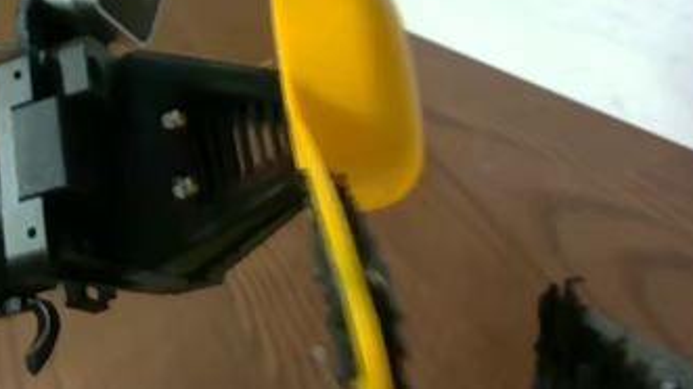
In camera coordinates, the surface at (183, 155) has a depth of 192 mm.
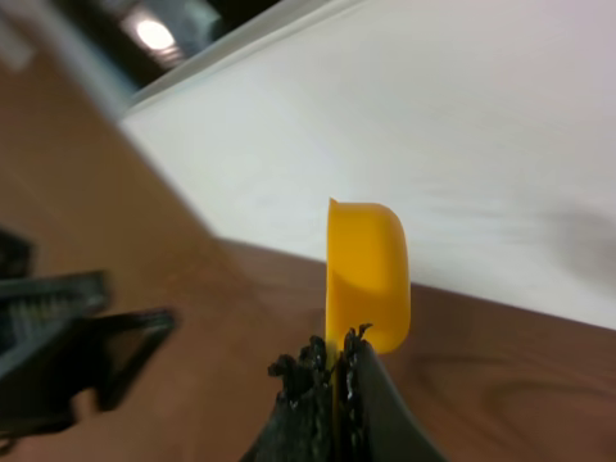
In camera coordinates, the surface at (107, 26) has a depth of 768 mm.
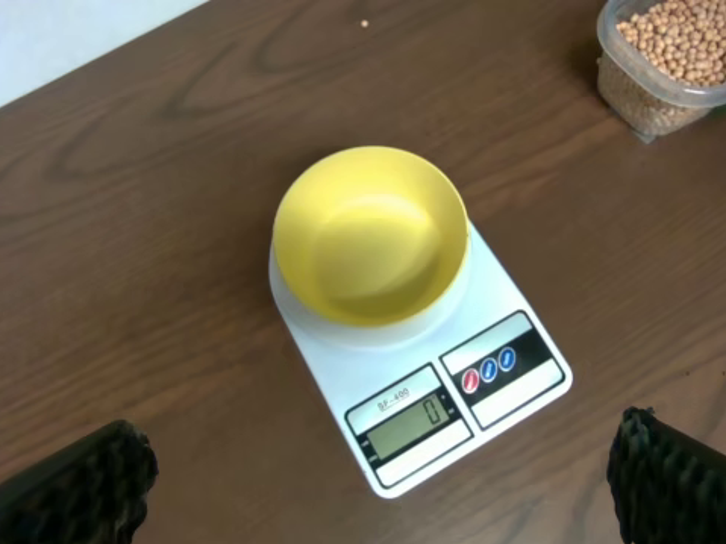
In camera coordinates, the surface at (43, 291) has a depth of 402 mm.
